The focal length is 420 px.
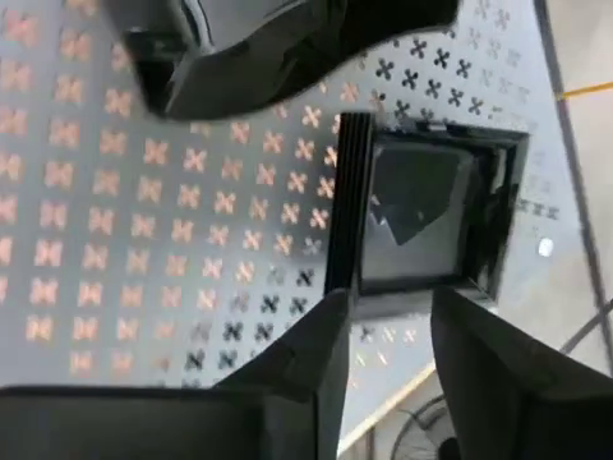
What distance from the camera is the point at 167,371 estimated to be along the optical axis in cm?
14.1

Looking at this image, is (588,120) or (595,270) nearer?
(588,120)

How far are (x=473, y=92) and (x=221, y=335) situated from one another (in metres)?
0.133

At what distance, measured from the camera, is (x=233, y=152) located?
0.431 ft

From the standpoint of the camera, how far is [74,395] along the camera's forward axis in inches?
1.46

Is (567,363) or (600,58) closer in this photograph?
(567,363)

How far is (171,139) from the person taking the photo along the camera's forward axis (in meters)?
0.124

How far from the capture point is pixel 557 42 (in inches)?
54.43

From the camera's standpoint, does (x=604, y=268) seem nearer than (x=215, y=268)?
No

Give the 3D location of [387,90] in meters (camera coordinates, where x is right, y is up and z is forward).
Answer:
(0.029, 0.050, 0.146)

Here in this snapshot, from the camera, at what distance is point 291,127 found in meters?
0.136

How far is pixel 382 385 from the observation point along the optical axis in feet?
0.589

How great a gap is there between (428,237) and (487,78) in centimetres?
7.0

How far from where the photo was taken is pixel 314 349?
0.071 m

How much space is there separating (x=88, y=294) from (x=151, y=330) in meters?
0.021

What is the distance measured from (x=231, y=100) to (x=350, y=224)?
53 millimetres

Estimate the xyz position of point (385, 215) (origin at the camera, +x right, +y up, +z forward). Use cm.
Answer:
(2.8, 0.5, 14.3)

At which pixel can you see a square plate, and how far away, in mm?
(422, 217), 149 mm
